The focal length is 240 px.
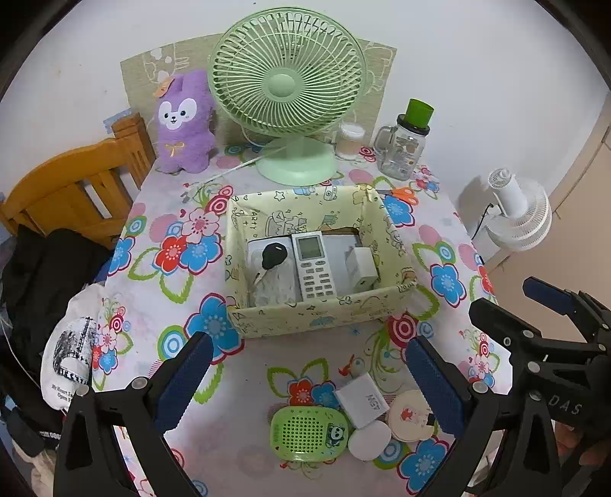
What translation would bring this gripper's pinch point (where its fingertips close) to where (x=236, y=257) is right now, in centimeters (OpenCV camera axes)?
(-7.5, -4.5, 11.0)

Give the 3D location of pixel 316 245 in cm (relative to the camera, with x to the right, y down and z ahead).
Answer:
(1.2, -3.0, 32.8)

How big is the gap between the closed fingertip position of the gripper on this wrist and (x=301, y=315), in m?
0.09

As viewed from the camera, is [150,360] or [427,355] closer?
[427,355]

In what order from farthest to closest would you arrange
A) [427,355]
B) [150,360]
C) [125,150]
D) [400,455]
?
[125,150], [150,360], [400,455], [427,355]

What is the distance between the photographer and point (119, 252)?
0.32 metres

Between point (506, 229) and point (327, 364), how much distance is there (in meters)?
0.73

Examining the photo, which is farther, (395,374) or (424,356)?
(395,374)

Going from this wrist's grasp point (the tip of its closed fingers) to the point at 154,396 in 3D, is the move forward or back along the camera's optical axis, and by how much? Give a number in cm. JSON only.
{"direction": "back", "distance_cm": 7.2}

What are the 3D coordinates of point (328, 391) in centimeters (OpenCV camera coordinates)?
(2.5, 15.2, 25.8)

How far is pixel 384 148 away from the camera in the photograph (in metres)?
0.46

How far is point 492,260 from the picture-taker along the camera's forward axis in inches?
44.42

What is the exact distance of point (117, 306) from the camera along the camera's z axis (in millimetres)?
274

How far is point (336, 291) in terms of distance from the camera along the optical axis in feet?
0.96

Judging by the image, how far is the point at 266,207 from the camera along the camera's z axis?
286 millimetres

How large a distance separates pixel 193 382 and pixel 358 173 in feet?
1.60

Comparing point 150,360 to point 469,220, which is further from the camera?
point 469,220

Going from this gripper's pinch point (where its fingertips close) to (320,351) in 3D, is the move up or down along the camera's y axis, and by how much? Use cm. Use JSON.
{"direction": "down", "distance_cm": 7.2}

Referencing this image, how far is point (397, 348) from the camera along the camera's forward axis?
0.29 m

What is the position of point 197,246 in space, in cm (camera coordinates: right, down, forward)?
(-17.5, -3.2, 34.1)

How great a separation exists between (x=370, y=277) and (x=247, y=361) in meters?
0.19

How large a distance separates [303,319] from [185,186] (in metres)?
0.37

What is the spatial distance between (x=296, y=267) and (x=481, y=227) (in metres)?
0.71

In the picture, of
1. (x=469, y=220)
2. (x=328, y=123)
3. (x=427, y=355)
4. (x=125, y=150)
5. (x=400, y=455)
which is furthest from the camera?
(x=469, y=220)

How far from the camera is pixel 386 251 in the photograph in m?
0.28

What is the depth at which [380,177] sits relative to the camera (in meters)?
0.47

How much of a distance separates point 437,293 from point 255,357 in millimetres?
294
